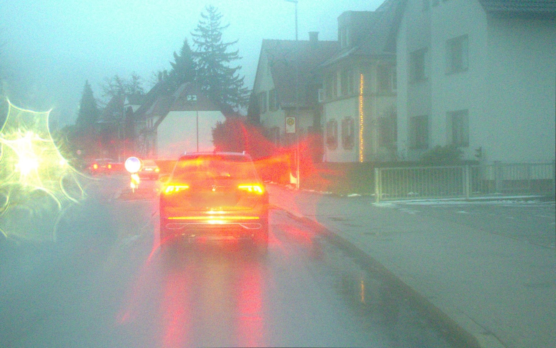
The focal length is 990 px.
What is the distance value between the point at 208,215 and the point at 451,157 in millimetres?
21820

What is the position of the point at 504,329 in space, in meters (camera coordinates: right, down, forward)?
(1.89, 1.30, 8.22)

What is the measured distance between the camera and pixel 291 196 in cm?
1547

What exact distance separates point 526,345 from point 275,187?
27.2 ft

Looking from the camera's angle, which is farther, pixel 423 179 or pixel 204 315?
pixel 423 179

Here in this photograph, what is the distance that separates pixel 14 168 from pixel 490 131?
2944cm

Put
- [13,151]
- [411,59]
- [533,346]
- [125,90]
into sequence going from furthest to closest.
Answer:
1. [13,151]
2. [411,59]
3. [125,90]
4. [533,346]

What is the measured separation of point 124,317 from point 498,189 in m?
27.5

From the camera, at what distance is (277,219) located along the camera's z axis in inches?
611

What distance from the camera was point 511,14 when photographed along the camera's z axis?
113 ft

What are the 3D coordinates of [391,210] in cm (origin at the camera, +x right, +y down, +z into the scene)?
(305, 104, 2617)

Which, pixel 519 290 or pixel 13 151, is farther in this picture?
pixel 13 151

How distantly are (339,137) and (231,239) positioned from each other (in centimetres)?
4289

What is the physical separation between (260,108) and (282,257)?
60.1 metres

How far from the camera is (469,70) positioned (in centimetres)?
3800

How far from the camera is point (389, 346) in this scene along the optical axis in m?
8.15

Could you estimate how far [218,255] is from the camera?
15377 mm

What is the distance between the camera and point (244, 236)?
608 inches

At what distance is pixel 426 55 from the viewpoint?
43.5 meters

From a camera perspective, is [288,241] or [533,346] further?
[288,241]

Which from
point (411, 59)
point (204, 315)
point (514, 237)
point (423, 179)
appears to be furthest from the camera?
point (411, 59)

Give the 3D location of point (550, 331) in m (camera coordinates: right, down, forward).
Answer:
(2.21, 1.29, 8.01)

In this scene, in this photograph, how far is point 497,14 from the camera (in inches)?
1359
